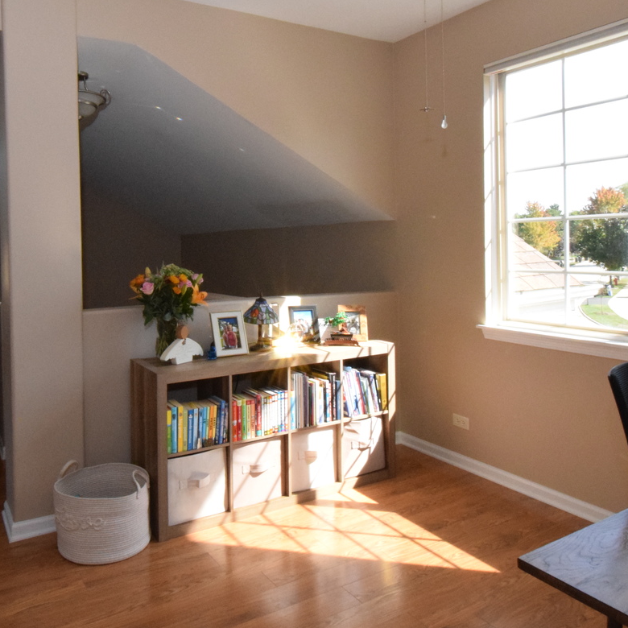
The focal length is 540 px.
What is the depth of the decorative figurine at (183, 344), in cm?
272.1
